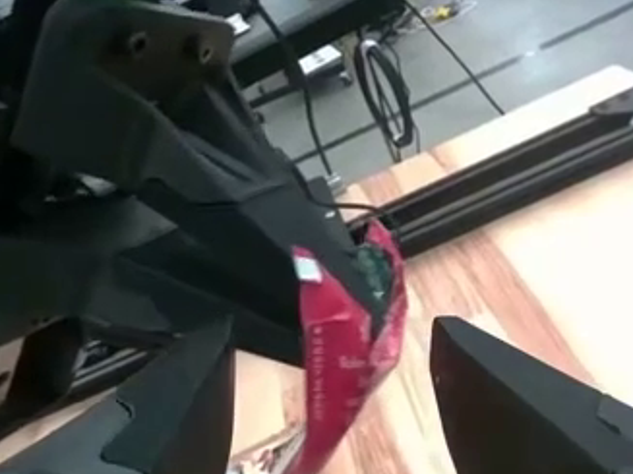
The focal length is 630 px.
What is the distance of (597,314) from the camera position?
44.5cm

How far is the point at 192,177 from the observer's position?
0.116m

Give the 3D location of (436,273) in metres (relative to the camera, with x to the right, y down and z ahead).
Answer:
(0.101, 0.031, 0.547)

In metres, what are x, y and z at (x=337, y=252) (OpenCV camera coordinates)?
(0.004, 0.003, 0.125)

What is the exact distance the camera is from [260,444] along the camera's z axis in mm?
463

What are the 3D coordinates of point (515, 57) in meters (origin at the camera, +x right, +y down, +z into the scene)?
(0.911, -0.829, 2.945)

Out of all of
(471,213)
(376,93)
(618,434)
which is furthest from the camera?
(376,93)

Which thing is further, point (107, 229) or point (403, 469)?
point (403, 469)

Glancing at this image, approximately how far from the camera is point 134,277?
0.125 m

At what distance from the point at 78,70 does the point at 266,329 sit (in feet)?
0.195

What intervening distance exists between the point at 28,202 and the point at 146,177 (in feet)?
0.106

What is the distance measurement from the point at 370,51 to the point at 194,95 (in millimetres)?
1318

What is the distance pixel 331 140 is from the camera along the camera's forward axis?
287.0cm

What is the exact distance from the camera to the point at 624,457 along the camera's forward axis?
6.3 cm

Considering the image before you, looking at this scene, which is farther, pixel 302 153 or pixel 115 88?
pixel 302 153

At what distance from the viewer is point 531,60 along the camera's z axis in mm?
2853

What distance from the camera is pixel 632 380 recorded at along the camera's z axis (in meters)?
0.395

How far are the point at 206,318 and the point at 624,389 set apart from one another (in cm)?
34.4

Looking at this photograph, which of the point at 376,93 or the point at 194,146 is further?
the point at 376,93

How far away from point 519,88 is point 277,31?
6.696 feet

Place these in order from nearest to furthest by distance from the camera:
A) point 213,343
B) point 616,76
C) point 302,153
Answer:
point 213,343 → point 616,76 → point 302,153

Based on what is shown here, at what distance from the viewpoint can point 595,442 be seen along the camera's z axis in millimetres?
66

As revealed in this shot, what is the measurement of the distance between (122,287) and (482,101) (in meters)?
2.761
